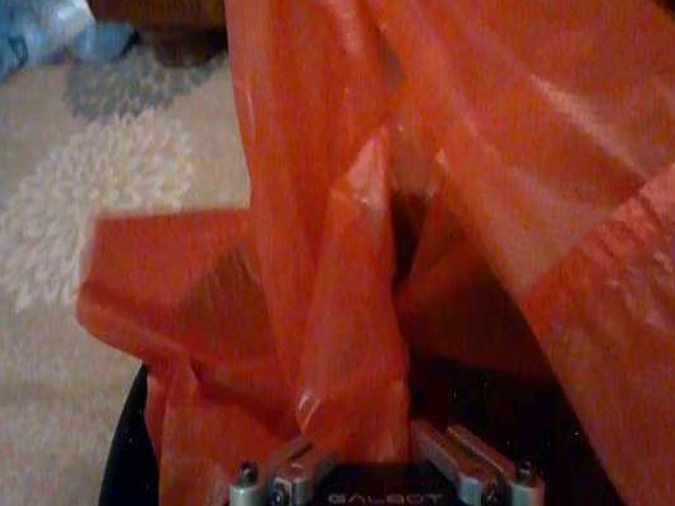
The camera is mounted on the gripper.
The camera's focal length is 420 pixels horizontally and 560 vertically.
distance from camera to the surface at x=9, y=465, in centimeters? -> 46.7
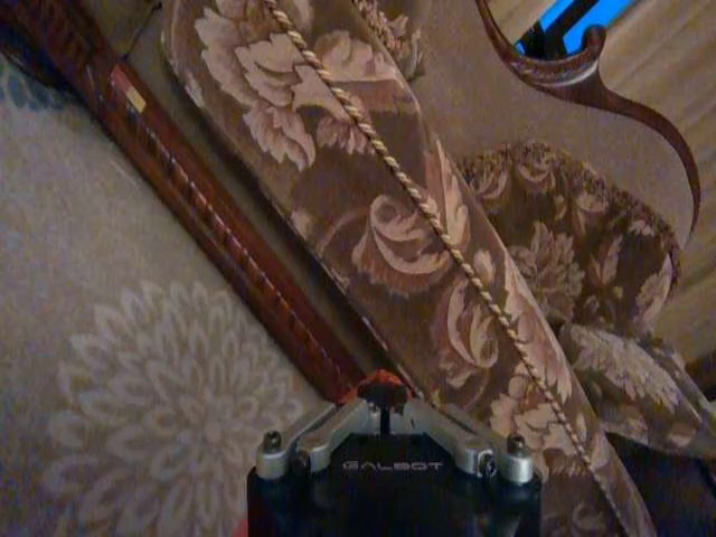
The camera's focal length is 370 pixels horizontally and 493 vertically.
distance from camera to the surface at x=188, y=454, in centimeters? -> 56.2
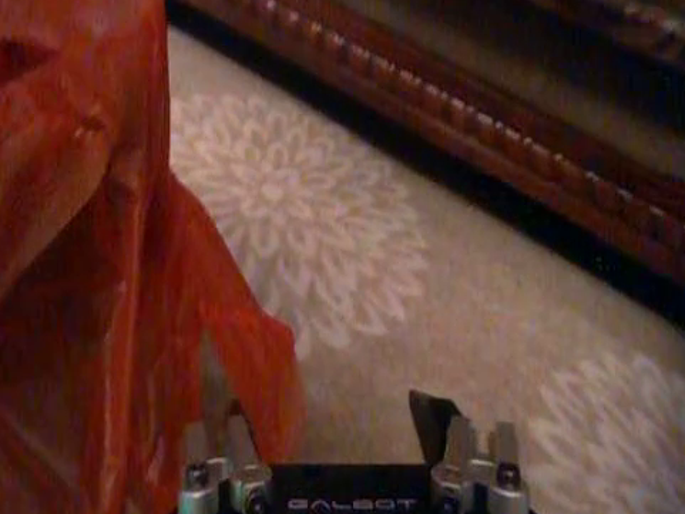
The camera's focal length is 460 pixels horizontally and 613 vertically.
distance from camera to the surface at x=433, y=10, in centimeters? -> 63.3
